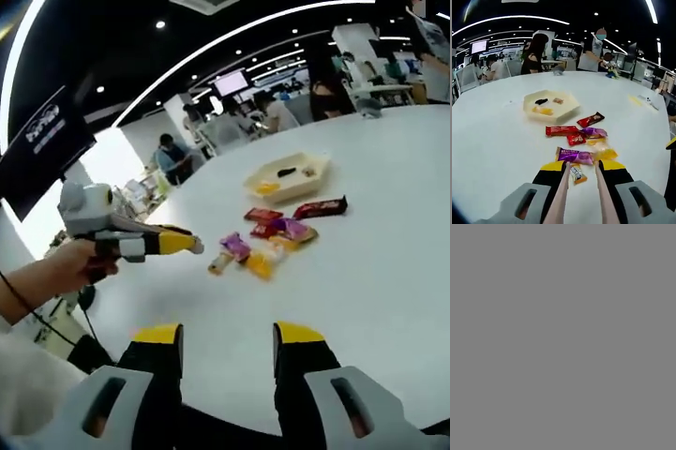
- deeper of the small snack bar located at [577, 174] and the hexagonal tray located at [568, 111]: The hexagonal tray
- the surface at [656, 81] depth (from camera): 2.807 metres
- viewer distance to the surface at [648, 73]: 3.636 metres
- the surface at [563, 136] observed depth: 0.249 metres
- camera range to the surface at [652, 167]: 0.145 metres
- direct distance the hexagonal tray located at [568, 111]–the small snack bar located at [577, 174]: 0.180 metres
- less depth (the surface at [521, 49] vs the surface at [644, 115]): The surface at [644, 115]
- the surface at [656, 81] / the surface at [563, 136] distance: 5.032 metres
